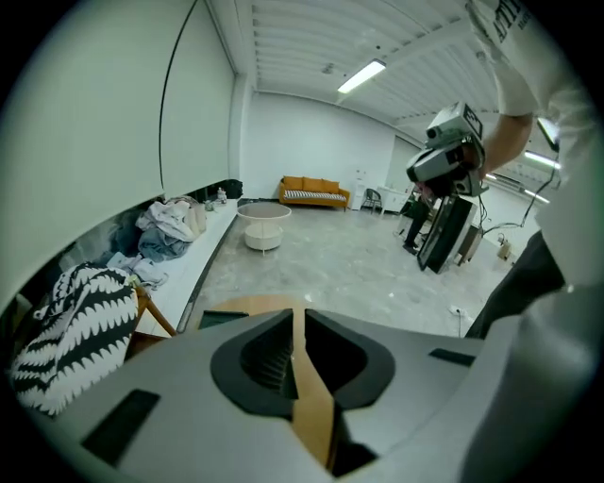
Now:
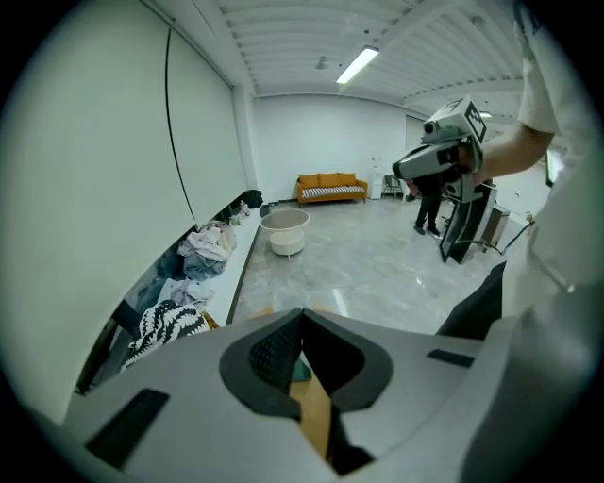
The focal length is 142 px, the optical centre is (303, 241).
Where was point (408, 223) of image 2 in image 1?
[385, 234]
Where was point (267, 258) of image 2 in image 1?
[239, 251]
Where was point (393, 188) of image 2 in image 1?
[373, 201]
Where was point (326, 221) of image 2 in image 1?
[305, 223]
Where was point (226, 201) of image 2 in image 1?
[202, 183]
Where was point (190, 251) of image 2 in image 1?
[150, 224]
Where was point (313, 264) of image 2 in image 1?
[290, 262]
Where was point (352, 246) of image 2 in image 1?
[331, 249]
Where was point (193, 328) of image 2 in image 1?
[114, 298]
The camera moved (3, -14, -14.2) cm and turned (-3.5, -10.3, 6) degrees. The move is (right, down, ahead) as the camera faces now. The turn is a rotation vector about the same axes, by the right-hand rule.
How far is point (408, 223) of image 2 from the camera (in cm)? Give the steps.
Same point in image 1: (385, 234)
Lens distortion: too large to triangulate
Estimated depth ≈ 245.6 cm
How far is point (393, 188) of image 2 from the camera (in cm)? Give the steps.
Same point in image 1: (373, 201)
Lens distortion: too large to triangulate
Estimated depth ≈ 381.4 cm
